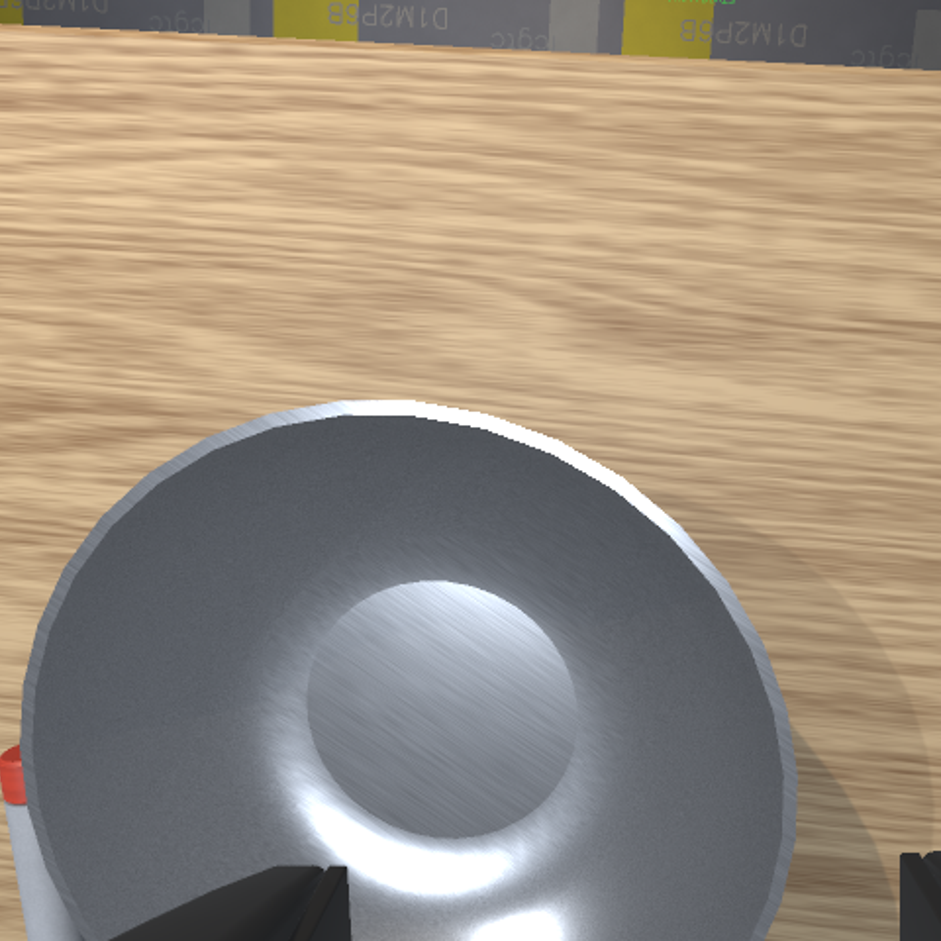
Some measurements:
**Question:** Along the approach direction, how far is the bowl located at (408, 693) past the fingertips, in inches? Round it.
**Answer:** The bowl located at (408, 693) is 6 in ahead.

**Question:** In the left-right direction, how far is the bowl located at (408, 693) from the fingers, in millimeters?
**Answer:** From here, 55 mm to the left.

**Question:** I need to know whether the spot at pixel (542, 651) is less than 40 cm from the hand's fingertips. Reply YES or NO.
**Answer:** YES

